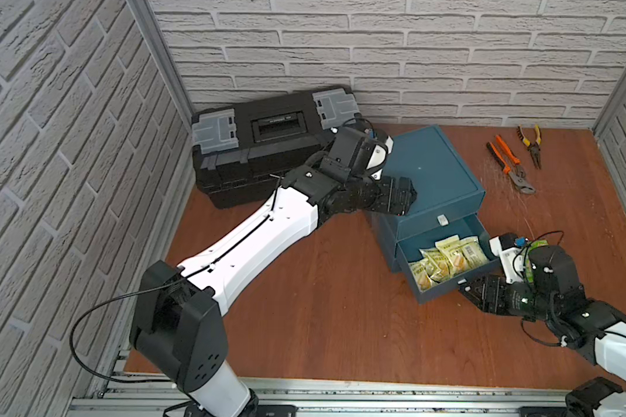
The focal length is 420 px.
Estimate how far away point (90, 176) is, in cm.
81.6
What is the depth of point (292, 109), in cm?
102.5
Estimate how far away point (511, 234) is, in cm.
77.6
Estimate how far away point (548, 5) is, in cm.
97.9
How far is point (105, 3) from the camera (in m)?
0.862
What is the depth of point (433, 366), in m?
0.830
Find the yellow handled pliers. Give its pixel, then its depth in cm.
(535, 147), 118.5 cm
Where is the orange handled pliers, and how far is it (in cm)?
(511, 165), 114.5 cm
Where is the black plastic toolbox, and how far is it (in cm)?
(240, 153), 93.8 cm
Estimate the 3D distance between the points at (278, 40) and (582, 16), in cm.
73.6
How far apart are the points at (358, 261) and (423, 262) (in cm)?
18.1
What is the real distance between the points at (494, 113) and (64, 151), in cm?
102.4
